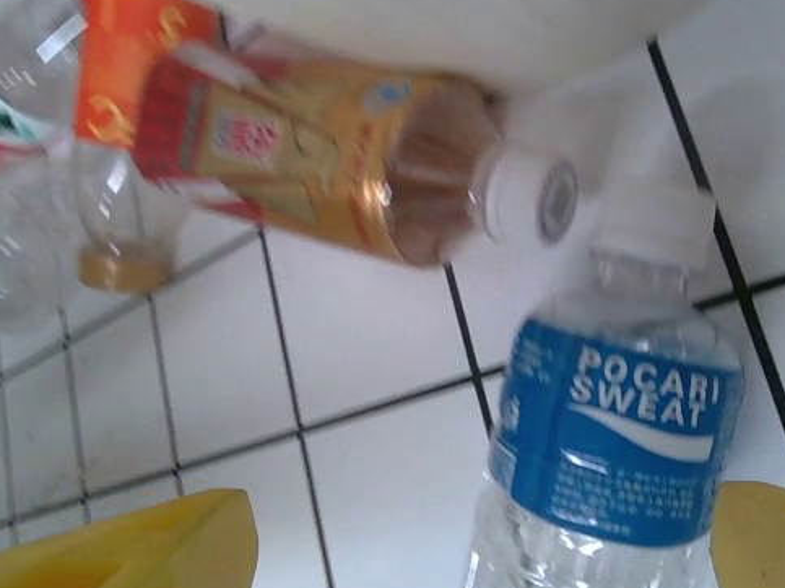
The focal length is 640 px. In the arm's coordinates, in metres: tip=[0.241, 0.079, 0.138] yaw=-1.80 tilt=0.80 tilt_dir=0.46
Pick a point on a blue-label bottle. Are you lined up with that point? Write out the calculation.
Blue-label bottle: at (618, 453)
Spot straight below the gripper: (637, 457)
Error right in the image ≈ -0.004 m
Error up in the image ≈ 0.001 m
Image right, in the arm's axes = (cos(yaw), sin(yaw)) = (cos(-1.80), sin(-1.80)) = (-0.227, -0.974)
Image up, in the arm's axes = (-sin(yaw), cos(yaw)) = (0.974, -0.227)
Move = error right × image right + error up × image up = -0.004 × (-0.227, -0.974) + 0.001 × (0.974, -0.227) = (0.002, 0.004) m
New position = tip + move = (0.241, 0.079) + (0.002, 0.004) = (0.243, 0.083) m
Distance to move = √(0.002² + 0.004²) = 0.004 m
Lined up (within 0.02 m)? 0.004 < 0.02, so yes
